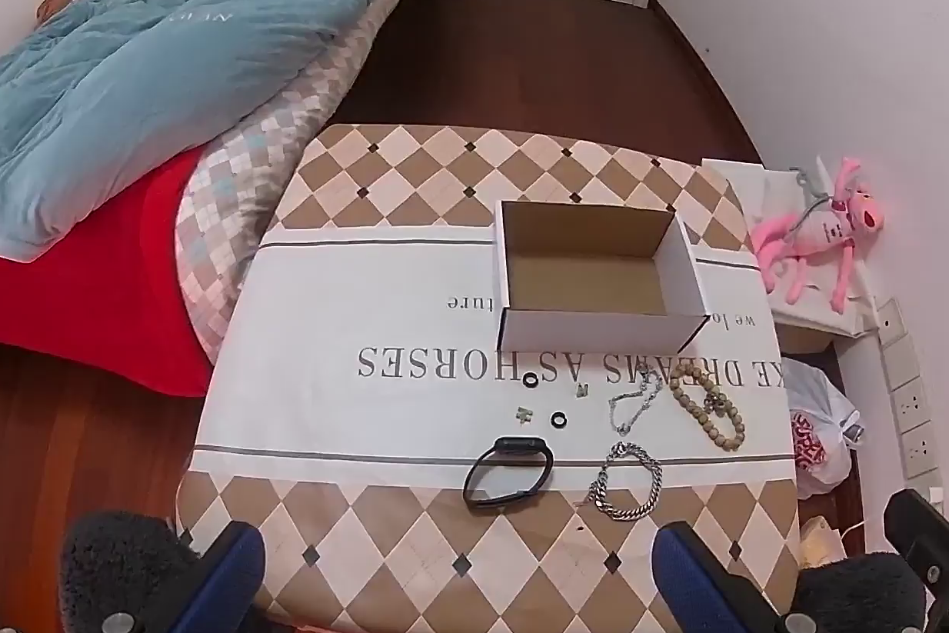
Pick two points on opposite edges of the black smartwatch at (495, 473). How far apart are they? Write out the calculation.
True size ≈ 7.8 cm
Opposite edges: (464, 485), (552, 454)
Apparent size = √((552 - 464)² + (485 - 454)²) = 93 px
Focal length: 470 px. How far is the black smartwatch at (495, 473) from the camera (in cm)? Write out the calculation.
Depth = focal length × true size / apparent size = 470 × 7.8 / 93 = 39.4 cm
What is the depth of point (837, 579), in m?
0.319
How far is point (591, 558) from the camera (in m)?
0.351
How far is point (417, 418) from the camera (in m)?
0.398
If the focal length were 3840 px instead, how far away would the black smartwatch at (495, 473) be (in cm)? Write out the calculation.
Depth = focal length × true size / apparent size = 3840 × 7.8 / 93 = 322.1 cm
